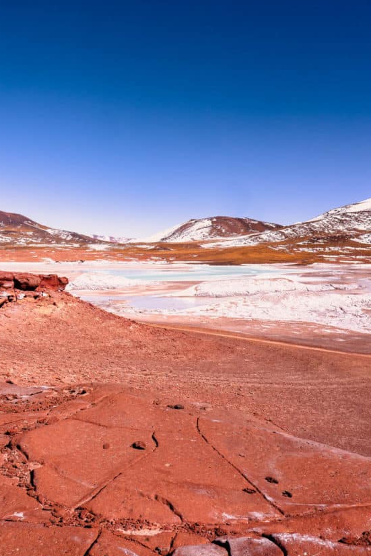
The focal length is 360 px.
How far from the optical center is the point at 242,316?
2373 centimetres

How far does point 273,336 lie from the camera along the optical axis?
18.8 meters

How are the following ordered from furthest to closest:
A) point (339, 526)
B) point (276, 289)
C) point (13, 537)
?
point (276, 289), point (339, 526), point (13, 537)

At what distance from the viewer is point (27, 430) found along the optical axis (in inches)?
258

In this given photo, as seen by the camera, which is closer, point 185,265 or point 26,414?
point 26,414

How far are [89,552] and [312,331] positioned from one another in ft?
58.5

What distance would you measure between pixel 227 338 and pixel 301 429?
28.9 feet

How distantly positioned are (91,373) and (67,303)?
25.3 ft

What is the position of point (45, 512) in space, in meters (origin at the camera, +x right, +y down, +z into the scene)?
(-1.72, 2.87, 4.60)

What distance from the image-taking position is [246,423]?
832cm

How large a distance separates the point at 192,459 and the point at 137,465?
0.96m

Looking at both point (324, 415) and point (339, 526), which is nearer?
point (339, 526)

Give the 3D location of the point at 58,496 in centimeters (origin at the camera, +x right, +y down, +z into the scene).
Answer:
(-167, 288, 495)

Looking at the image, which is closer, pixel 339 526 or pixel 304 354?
pixel 339 526

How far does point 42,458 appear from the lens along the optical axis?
5.75m

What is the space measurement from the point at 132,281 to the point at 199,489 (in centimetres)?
3895

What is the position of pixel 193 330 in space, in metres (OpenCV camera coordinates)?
(0.41, 2.80, 19.78)

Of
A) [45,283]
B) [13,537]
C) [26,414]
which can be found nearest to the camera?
[13,537]

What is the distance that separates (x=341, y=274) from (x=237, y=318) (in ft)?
117

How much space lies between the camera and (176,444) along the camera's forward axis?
264 inches

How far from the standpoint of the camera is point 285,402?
34.4 feet

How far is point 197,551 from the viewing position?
4266mm

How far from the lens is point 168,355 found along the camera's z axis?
14576mm
